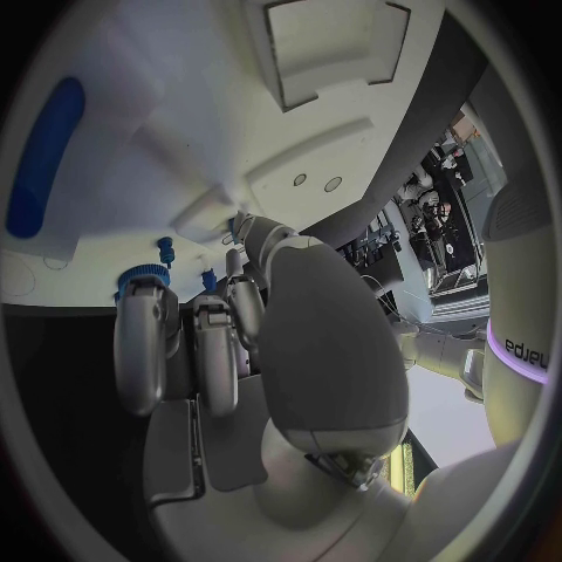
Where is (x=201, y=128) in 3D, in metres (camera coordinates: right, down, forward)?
(-0.039, -0.063, 0.061)

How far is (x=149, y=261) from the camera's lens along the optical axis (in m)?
0.13

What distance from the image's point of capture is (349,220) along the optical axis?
34.2cm

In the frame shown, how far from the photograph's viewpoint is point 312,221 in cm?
22.5

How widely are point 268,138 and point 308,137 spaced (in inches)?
1.24

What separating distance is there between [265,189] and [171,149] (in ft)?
0.24

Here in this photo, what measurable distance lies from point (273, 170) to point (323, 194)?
84 millimetres

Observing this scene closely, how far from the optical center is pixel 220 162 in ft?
0.28

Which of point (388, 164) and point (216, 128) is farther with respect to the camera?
point (388, 164)

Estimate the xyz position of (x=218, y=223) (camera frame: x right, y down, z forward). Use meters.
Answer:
(-0.051, -0.040, 0.128)

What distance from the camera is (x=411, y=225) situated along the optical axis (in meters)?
1.95

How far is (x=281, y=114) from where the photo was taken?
2.89 inches

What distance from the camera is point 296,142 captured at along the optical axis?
0.10 metres

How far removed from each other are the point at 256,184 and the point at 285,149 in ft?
0.10

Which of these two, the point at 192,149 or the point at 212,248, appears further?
the point at 212,248

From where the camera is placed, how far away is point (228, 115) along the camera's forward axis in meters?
0.06

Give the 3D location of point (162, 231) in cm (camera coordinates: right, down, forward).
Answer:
(-9.5, -3.3, 10.8)

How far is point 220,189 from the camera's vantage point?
0.10 m

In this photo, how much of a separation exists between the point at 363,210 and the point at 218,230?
12.71 inches

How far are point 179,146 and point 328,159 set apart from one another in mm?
110

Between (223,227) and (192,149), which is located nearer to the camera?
(192,149)

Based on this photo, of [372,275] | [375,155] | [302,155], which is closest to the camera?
[302,155]

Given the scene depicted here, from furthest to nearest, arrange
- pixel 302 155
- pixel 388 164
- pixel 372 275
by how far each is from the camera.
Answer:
pixel 372 275 > pixel 388 164 > pixel 302 155
